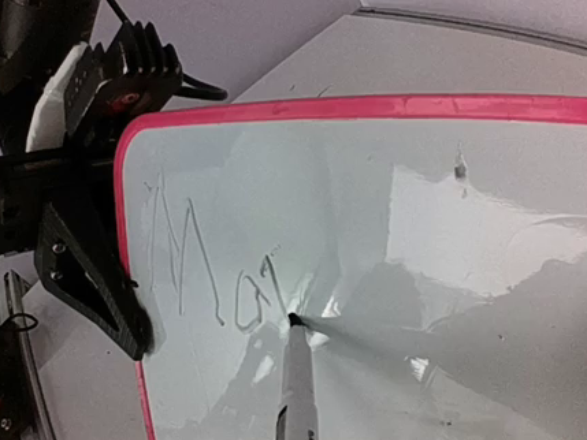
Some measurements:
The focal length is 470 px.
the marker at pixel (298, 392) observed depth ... 11.0 cm
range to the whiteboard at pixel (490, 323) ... 9.9 cm
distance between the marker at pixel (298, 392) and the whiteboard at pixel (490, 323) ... 4.9 cm
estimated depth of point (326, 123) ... 11.8 cm
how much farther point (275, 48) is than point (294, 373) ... 64.8 cm
